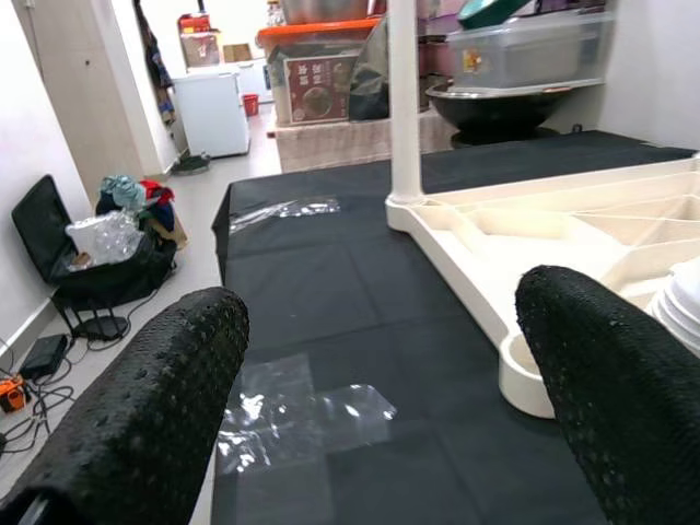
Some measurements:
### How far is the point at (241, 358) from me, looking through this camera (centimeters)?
9.8 cm

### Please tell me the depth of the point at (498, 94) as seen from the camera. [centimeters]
100.1 cm

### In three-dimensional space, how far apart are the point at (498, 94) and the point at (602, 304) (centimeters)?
103.7 cm

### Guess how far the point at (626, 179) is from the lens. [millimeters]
601 mm

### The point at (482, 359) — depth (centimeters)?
35.5 cm

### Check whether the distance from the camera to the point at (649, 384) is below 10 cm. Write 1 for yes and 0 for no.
1

